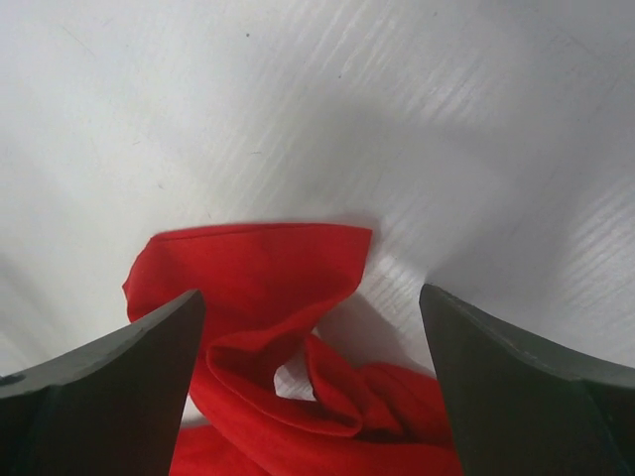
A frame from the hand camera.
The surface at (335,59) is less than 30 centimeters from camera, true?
Yes.
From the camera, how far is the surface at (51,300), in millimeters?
276 millimeters.
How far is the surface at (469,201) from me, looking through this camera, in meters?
0.134 meters.
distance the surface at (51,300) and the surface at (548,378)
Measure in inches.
12.3 inches.
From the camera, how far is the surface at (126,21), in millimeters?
166 millimeters.
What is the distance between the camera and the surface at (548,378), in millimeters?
69 millimeters.
